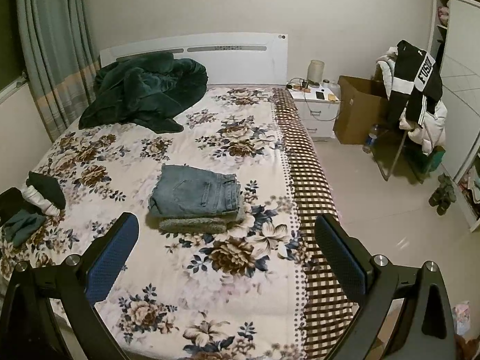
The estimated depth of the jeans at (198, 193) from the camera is 76.4 cm.
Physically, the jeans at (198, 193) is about 32.2 cm in length.
